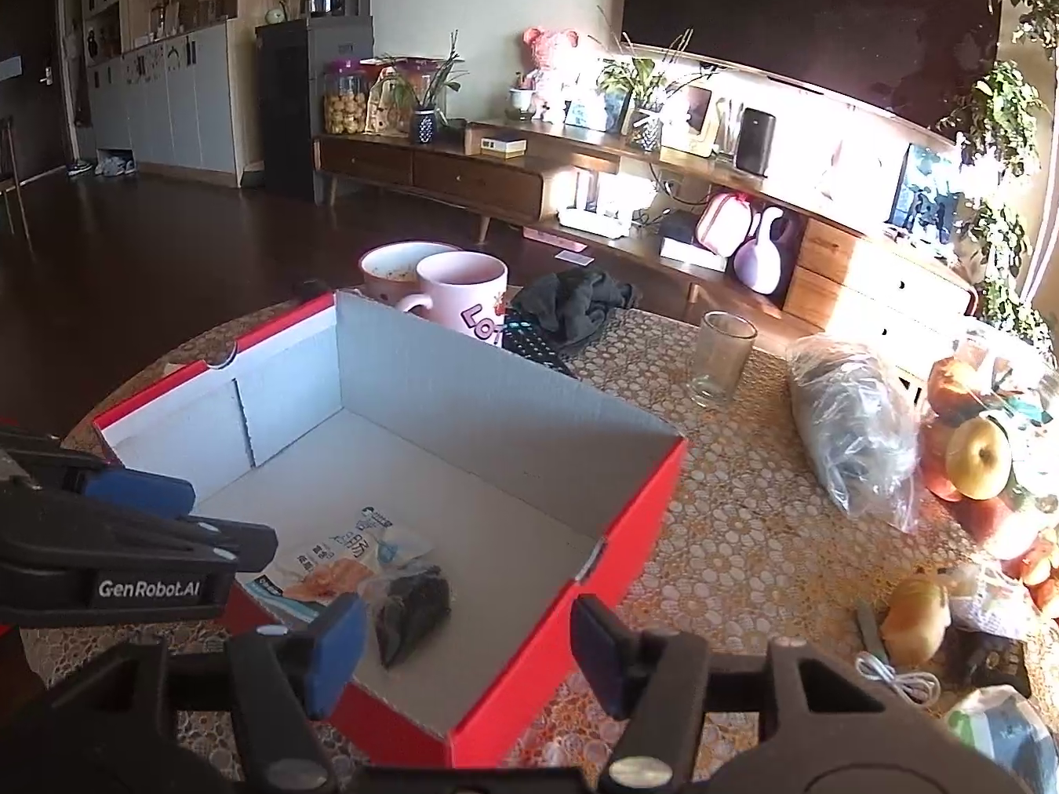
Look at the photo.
(1) Which is the narrower of the two in the real world, the small dark packet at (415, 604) or the black cloth at (572, 307)?
Solution: The small dark packet
(2) In the frame, which way do you look from the pink mug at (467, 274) to find the small dark packet: down or up?
Solution: Down
(3) Using the wrist camera's axes, express the position of the pink mug at (467, 274) relative to the black cloth at (572, 307) as left/right, up/down and forward/back distances. Use centimetres.
Solution: 10.4 cm to the left, 1.6 cm up, 4.6 cm back
(4) quick depth q: does the small dark packet need to go farther from the cam or closer to the cam to get to the black cloth at (572, 307)?
Solution: Farther
